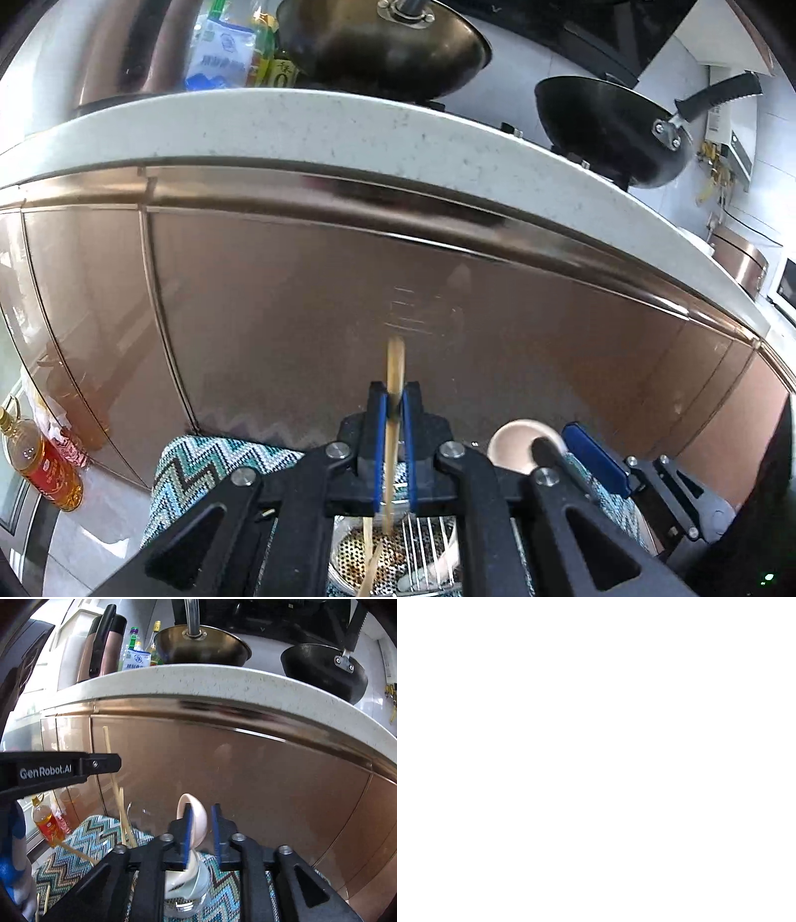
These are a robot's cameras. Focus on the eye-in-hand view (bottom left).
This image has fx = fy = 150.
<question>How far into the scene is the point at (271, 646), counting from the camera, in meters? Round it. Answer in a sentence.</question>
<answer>The estimated depth of the point at (271, 646) from the camera is 0.52 meters.</answer>
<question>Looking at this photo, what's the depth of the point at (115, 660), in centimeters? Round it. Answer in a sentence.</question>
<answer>The camera sees the point at (115, 660) at a depth of 32 centimeters.</answer>
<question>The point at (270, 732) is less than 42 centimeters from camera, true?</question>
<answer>Yes</answer>
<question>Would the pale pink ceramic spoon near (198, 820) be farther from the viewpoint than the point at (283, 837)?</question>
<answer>No</answer>
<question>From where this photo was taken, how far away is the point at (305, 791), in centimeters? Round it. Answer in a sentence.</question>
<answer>The point at (305, 791) appears at a camera distance of 19 centimeters.</answer>
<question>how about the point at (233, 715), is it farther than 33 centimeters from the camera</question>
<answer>No</answer>
